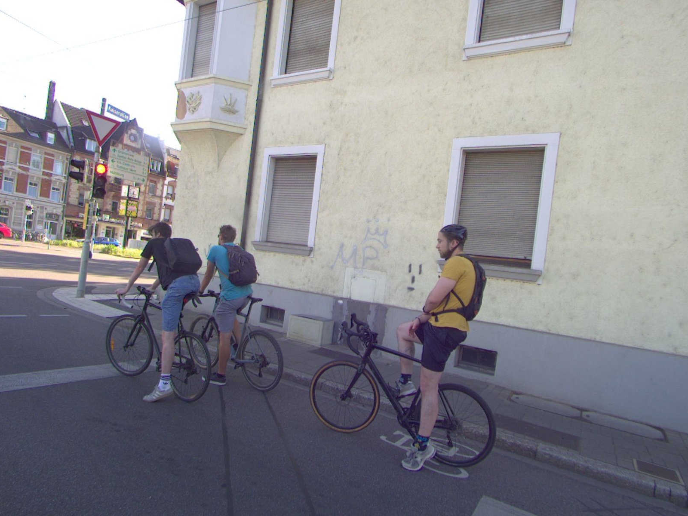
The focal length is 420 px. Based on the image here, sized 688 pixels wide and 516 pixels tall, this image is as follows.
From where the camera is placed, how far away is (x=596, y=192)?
5.87 meters

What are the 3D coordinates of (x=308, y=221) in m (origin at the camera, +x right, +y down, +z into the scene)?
(-0.72, -0.71, 8.46)

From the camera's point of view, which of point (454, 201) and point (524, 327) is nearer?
point (524, 327)

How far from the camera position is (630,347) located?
5531mm

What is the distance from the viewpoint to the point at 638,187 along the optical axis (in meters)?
5.64

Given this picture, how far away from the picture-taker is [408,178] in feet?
23.8

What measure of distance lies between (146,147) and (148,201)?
8759 millimetres

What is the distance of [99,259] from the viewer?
26425 mm

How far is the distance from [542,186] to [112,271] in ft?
62.9

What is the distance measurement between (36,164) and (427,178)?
59.8 m

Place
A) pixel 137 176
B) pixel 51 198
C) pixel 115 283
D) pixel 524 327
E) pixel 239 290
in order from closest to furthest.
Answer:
1. pixel 239 290
2. pixel 524 327
3. pixel 137 176
4. pixel 115 283
5. pixel 51 198

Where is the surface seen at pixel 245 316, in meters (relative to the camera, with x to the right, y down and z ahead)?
(-1.20, 0.69, 5.14)

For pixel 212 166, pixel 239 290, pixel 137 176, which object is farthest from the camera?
pixel 137 176

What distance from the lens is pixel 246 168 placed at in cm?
919

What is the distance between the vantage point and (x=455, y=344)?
11.3 feet

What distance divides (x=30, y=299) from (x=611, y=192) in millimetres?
11173

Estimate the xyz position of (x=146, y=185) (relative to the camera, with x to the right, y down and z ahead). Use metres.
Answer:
(-5.15, -1.80, 11.03)

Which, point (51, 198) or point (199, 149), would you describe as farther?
point (51, 198)

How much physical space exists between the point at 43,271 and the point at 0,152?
4499 centimetres

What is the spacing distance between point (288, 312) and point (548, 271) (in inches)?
181

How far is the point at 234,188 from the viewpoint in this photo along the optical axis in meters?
9.32

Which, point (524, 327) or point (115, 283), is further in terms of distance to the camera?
point (115, 283)

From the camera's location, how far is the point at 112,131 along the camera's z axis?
33.7 ft
